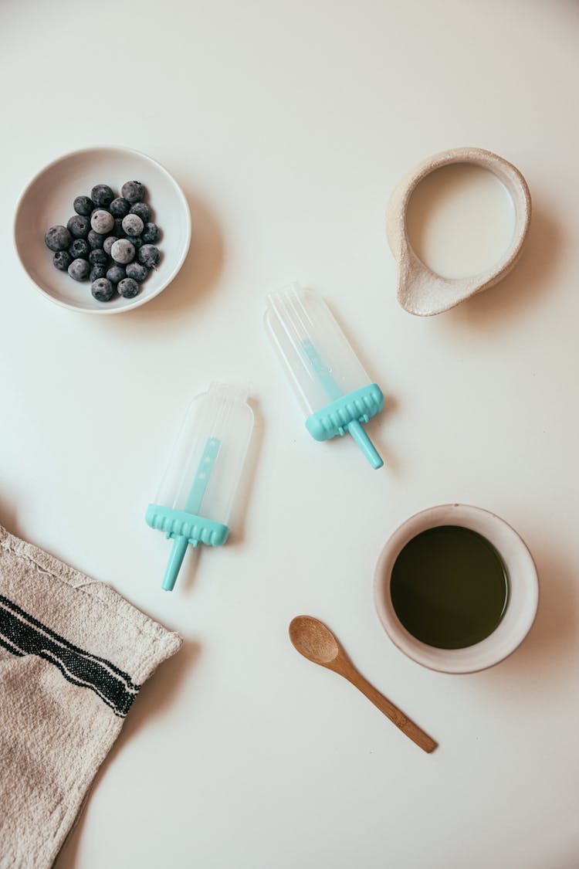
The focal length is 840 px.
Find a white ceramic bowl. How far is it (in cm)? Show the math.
Location: (59, 208)
Opposite edges: (14, 238), (187, 205)
Apparent size = √((187 − 14)² + (238 − 205)²) = 176 px
True size ≈ 11.7 cm
Depth = focal length × true size / apparent size = 840 × 11.7 / 176 = 55.8 cm
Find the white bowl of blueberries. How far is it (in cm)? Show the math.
Location: (103, 229)
Opposite edges: (15, 243), (189, 215)
Apparent size = √((189 − 15)² + (243 − 215)²) = 176 px
True size ≈ 11.5 cm
Depth = focal length × true size / apparent size = 840 × 11.5 / 176 = 54.9 cm
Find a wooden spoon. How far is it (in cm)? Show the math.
Location: (341, 664)
Opposite edges: (292, 619), (433, 749)
Apparent size = √((433 − 292)² + (749 − 619)²) = 192 px
True size ≈ 12.2 cm
Depth = focal length × true size / apparent size = 840 × 12.2 / 192 = 53.4 cm
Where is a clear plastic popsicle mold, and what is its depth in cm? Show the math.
Location: (203, 473)
Opposite edges: (167, 590), (231, 387)
Apparent size = √((231 − 167)² + (590 − 387)²) = 213 px
True size ≈ 13.9 cm
Depth = focal length × true size / apparent size = 840 × 13.9 / 213 = 54.8 cm
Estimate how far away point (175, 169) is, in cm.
56.7
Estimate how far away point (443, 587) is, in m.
0.521
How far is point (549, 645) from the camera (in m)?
0.537
